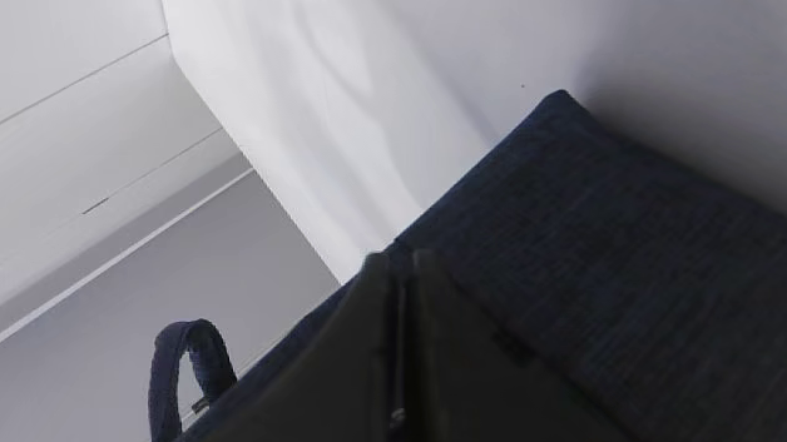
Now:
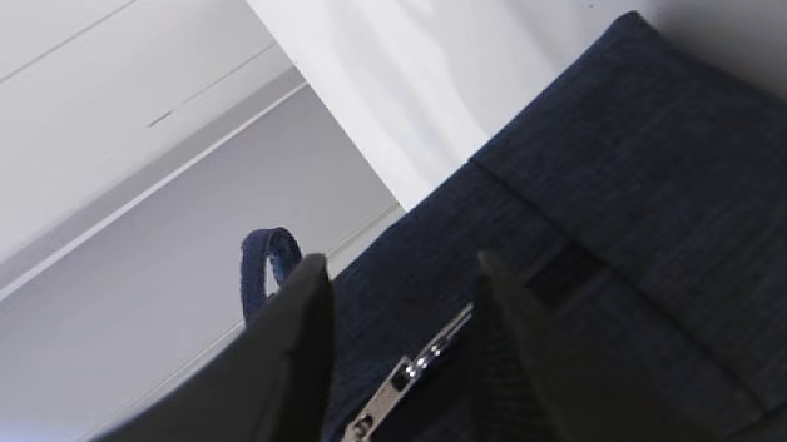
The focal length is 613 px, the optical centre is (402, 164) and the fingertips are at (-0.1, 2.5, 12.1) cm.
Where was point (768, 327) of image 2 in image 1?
[708, 419]
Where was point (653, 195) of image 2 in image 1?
[584, 276]
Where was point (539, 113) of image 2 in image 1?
[468, 191]
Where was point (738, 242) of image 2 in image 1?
[672, 325]
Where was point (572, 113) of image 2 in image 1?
[501, 190]
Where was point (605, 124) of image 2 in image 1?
[535, 202]
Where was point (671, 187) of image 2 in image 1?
[601, 266]
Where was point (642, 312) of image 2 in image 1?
[574, 405]
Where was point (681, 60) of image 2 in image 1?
[609, 137]
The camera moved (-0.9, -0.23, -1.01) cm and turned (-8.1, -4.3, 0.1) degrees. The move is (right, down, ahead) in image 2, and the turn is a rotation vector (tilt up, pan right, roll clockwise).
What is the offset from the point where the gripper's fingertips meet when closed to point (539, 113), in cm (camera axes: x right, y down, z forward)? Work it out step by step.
Match in image 1: (468, 191)
Lens distortion: small
Corrected for the turn = (468, 191) rotated by (8.1, 4.3, -0.1) degrees = (515, 104)
Disparity in x = 515 - 539 = -24 px
Pixels from centre = 515 - 402 = 113 px
Depth = (focal length × move right - pixels from centre × move ahead) / disparity = (613 × (-0.9) - 113 × (-1.01)) / (-24) = (-551.7 - (-114.13)) / (-24) = -437.57 / (-24) = 18.2 cm
Right of the camera = (x - centre x) × depth / focal length = (539 - 402) × 18.2 / 613 = 4.1 cm
Down from the camera = (y - centre y) × depth / focal length = (113 - 164) × 18.2 / 613 = -1.5 cm
Offset = (right, down, depth) - fingertips = (4.1, -1.5, 18.2) - (-0.1, 2.5, 12.1) = (4.2, -4.0, 6.1) cm
Would closing now pinch that exact spot? no
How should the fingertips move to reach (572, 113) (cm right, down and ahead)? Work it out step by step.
Match in image 1: (501, 190)
Lens distortion: small
Corrected for the turn = (501, 190) rotated by (8.1, 4.3, -0.1) degrees = (549, 103)
Disparity in x = 549 - 572 = -23 px
Pixels from centre = 549 - 402 = 147 px
Depth = (focal length × move right - pixels from centre × move ahead) / disparity = (613 × (-0.9) - 147 × (-1.01)) / (-23) = (-551.7 - (-148.47)) / (-23) = -403.23 / (-23) = 17.5 cm
Right of the camera = (x - centre x) × depth / focal length = (572 - 402) × 17.5 / 613 = 4.9 cm
Down from the camera = (y - centre y) × depth / focal length = (113 - 164) × 17.5 / 613 = -1.5 cm
Offset = (right, down, depth) - fingertips = (4.9, -1.5, 17.5) - (-0.1, 2.5, 12.1) = (5.0, -4.0, 5.4) cm
Would closing now pinch that exact spot? no
